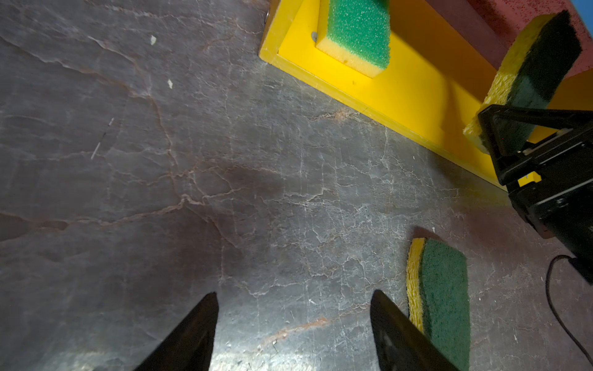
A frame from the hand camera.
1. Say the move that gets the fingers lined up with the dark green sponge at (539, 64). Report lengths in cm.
right 22.6 centimetres and up 9.3 centimetres
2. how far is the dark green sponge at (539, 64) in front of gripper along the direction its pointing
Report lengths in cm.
15.6 centimetres
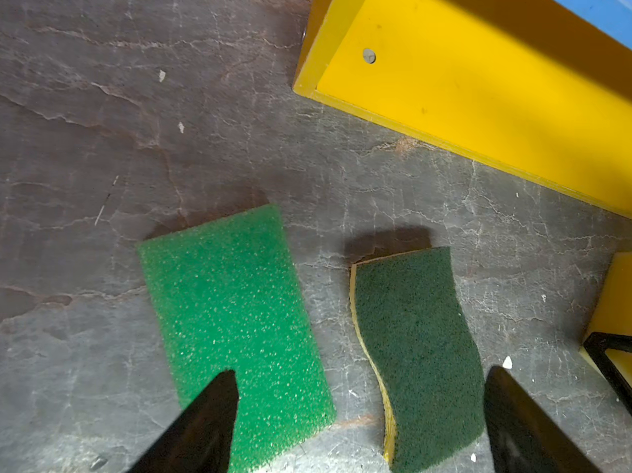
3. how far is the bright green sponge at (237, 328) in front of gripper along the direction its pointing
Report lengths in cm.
6.0 centimetres
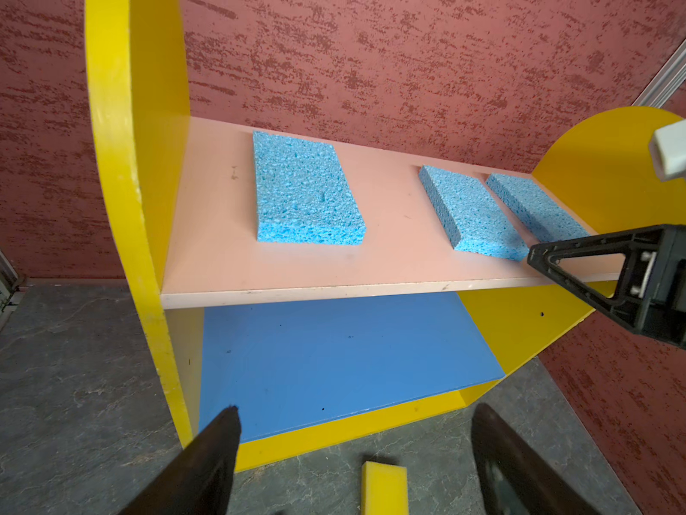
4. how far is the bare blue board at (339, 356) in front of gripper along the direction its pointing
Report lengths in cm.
27.3 centimetres
